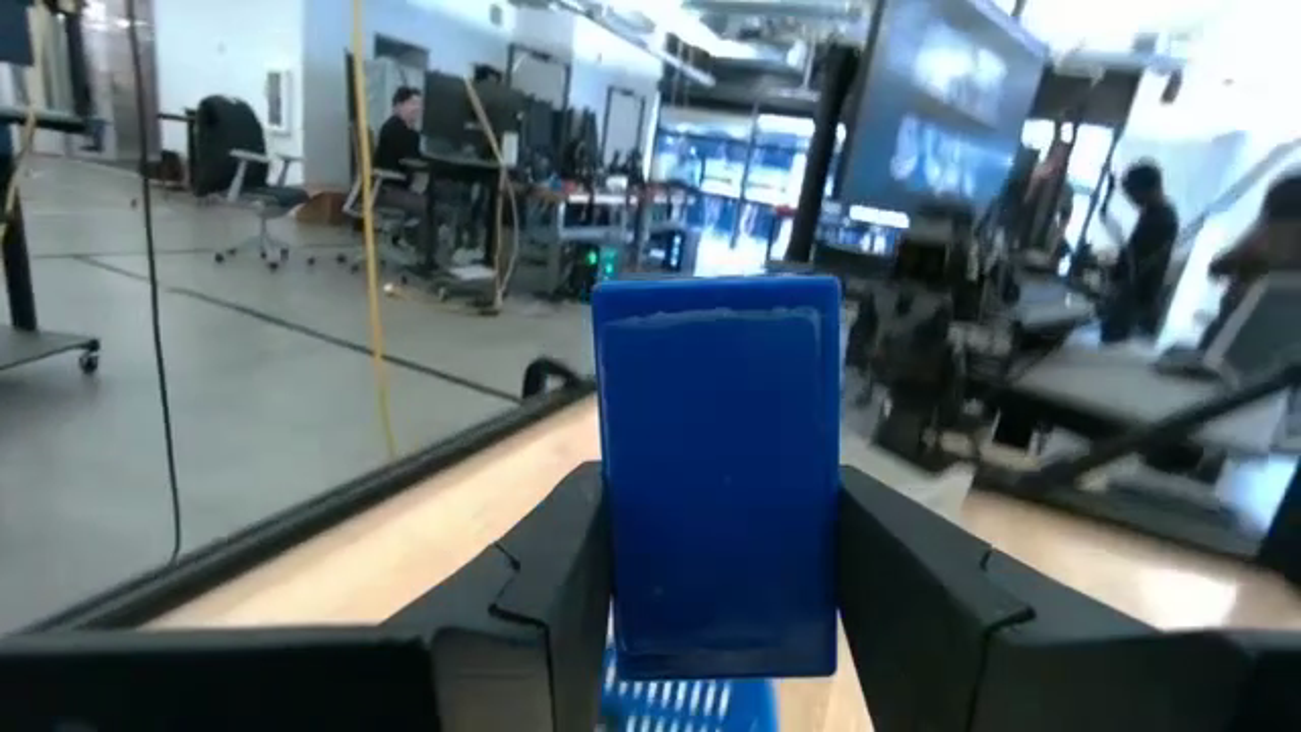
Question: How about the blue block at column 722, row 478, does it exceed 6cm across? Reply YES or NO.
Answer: NO

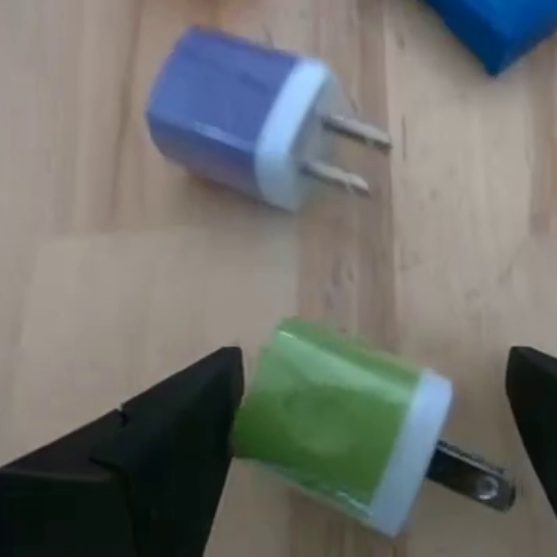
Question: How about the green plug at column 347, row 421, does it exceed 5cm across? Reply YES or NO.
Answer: NO

